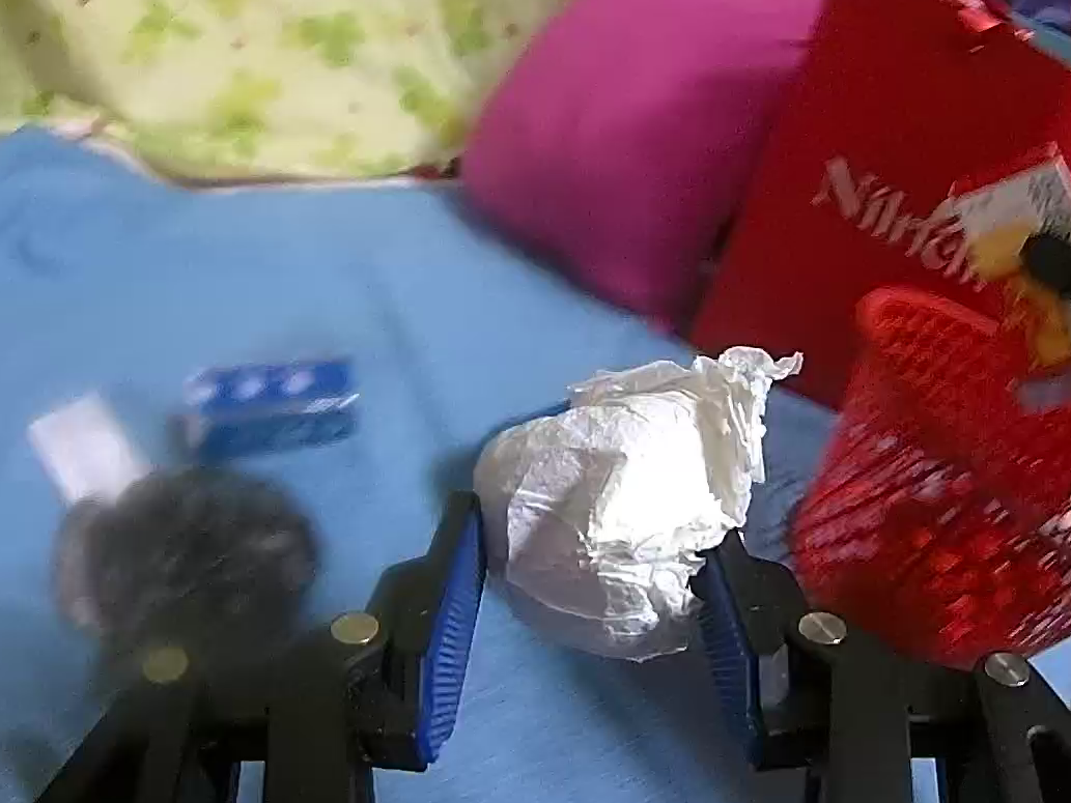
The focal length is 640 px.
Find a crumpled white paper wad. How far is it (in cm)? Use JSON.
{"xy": [633, 495], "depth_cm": 10.3}
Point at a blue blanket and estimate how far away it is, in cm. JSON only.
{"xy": [63, 278], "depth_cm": 37.8}
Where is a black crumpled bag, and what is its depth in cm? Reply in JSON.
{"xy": [188, 557], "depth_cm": 18.8}
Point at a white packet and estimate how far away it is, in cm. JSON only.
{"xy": [84, 454], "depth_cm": 23.7}
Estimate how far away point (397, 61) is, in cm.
80.4
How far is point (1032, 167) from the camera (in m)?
0.174
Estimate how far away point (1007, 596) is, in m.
0.209
